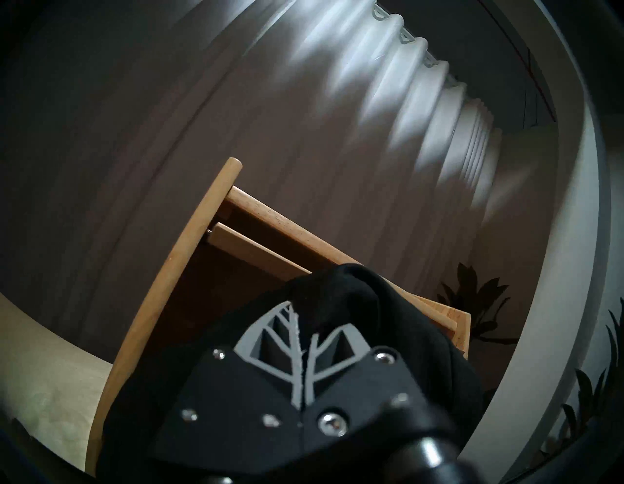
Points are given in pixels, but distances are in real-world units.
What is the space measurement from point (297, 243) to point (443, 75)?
2.018m

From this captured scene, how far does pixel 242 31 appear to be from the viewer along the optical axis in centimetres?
97.3

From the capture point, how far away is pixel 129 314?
84.9 cm

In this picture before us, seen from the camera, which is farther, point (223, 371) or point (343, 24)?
point (343, 24)

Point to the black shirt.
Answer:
(388, 321)

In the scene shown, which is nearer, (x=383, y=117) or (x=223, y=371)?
(x=223, y=371)

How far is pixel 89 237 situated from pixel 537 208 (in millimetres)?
2560

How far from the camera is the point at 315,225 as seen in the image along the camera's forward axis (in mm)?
1181

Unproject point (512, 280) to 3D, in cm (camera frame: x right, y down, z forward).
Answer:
(131.2, 25.8, 134.5)

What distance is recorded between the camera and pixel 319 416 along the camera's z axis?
0.054 meters

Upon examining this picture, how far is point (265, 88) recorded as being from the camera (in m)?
1.057

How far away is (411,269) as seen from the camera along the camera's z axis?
1377 mm

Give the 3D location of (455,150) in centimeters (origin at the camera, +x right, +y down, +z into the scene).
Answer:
(105.6, -64.8, 157.7)

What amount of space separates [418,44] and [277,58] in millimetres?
1118

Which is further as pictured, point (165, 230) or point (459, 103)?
point (459, 103)

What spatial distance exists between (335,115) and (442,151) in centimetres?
82.0

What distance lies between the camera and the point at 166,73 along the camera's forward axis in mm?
854

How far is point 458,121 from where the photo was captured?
63.89 inches
